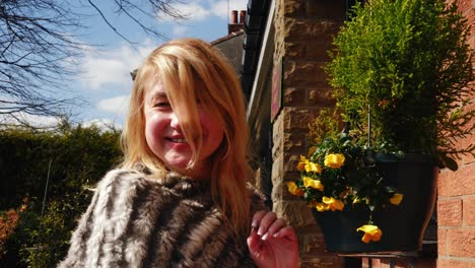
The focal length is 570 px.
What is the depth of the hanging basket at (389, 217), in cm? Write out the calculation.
Endpoints: (312, 210), (433, 210)
Actual span ~ 33.7 cm
Span in pixels = 433 - 312 = 121 px
Distance = focal length * actual span / span in pixels = 570 * 33.7 / 121 = 158.8 cm
